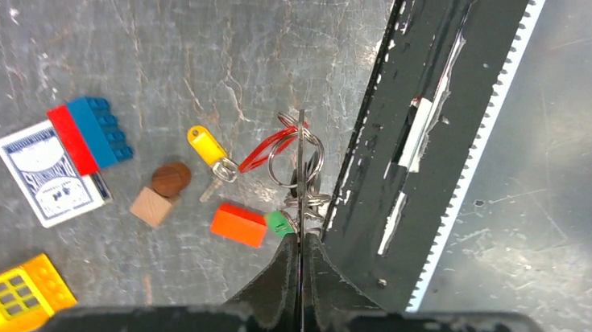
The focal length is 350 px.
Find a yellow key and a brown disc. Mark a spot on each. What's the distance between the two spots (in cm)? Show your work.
Yellow key: pixel (204, 144), depth ≈ 34.0 cm
Brown disc: pixel (171, 178), depth ≈ 32.1 cm
Offset across the image ≈ 4.3 cm
Depth offset = 34.0 − 32.1 = 1.9 cm
Straight-line distance = √(offset across the image² + depth offset²) = √(4.3² + 1.9²) = 4.7 cm
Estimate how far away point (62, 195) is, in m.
0.332
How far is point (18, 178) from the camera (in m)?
0.326
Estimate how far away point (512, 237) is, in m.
0.374
